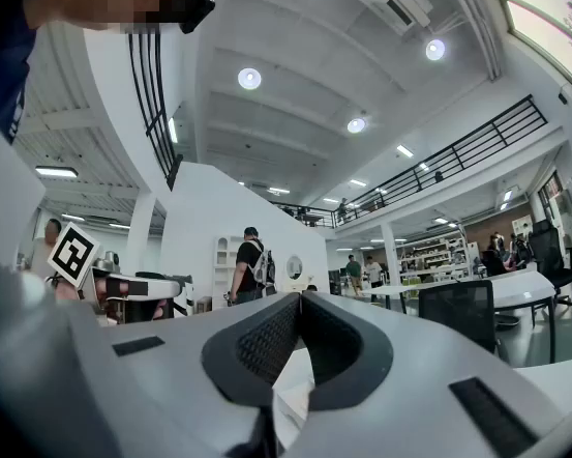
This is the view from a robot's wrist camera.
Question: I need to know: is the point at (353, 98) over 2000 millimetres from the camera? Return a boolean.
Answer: True

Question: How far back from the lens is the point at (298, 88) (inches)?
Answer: Roughly 155 inches from the viewpoint.

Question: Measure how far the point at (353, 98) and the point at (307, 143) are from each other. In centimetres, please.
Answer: About 266 centimetres.

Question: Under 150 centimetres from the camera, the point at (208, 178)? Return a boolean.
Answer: False

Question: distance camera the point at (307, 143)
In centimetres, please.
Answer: 609 centimetres, roughly.

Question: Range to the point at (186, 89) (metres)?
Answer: The depth is 2.63 metres.

